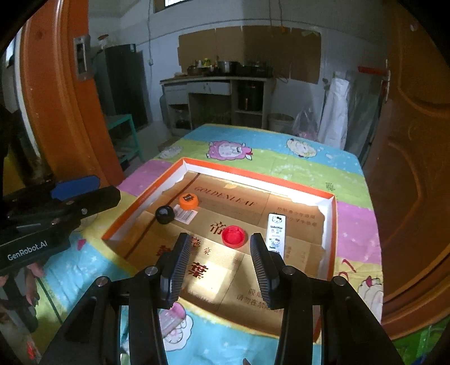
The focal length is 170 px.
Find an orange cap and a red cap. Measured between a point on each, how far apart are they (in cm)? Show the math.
Orange cap: pixel (188, 201), depth: about 27.0 cm
Red cap: pixel (233, 236), depth: about 22.6 cm
Gap in the image plane: about 8.1 cm
Depth gap = 27.0 - 22.6 = 4.4 cm
Total distance = sqrt(gap in the image plane^2 + depth gap^2) = sqrt(8.1^2 + 4.4^2) = 9.2 cm
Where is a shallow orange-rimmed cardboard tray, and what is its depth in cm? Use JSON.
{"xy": [332, 222], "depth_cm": 21.9}
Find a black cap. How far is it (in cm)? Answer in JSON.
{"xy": [165, 214], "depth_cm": 25.1}
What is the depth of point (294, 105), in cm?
170.5
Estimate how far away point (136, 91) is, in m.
2.16
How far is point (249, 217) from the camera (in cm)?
26.0
